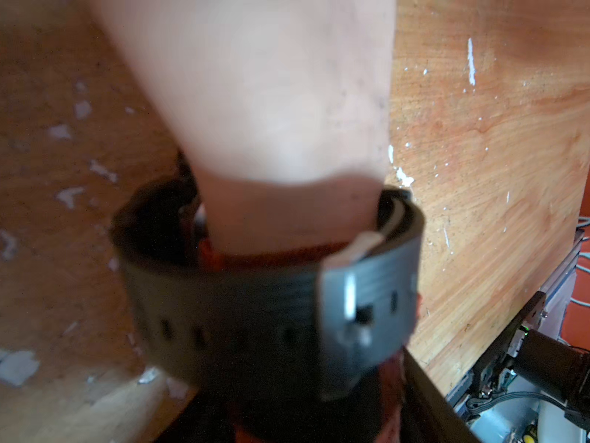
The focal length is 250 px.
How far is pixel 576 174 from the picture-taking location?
0.33 metres

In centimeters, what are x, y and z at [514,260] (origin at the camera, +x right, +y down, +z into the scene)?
(26.3, 4.3, 27.4)

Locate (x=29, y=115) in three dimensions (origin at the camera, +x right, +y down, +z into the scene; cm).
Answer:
(-6.9, -2.6, 7.1)

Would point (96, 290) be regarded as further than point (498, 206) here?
No

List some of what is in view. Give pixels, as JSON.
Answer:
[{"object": "watch", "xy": [266, 318]}]

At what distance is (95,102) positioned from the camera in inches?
2.99

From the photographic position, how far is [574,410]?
0.877ft

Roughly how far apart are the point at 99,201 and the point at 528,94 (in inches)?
12.42

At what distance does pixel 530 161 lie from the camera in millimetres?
238

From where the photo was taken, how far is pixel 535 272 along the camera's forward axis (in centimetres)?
32.7

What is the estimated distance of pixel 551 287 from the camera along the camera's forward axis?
1.273ft

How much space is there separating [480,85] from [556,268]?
1.369 feet

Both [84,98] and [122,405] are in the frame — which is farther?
[122,405]

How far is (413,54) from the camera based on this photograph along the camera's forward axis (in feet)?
0.42

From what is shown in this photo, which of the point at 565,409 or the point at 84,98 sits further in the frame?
the point at 565,409

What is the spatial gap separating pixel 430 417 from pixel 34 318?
0.11 meters

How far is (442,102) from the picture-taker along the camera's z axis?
14.8cm

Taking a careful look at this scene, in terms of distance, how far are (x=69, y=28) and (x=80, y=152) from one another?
30mm
